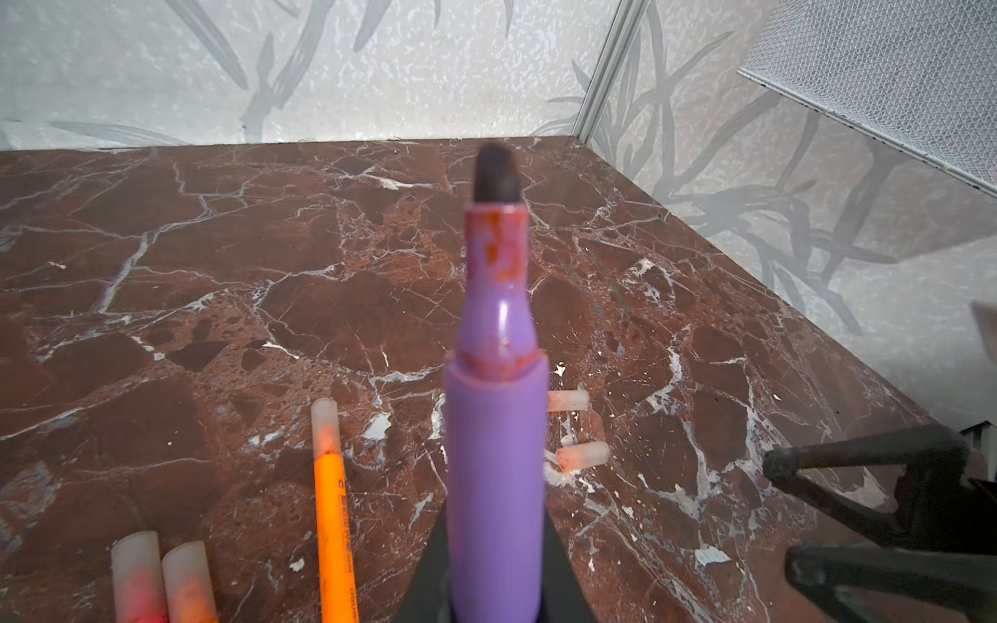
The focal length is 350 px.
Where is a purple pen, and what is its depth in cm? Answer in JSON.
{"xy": [496, 373], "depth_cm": 4.5}
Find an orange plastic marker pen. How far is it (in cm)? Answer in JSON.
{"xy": [323, 429], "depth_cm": 21.4}
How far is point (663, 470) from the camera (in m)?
0.27
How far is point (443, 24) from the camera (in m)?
0.48
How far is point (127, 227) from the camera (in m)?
0.29
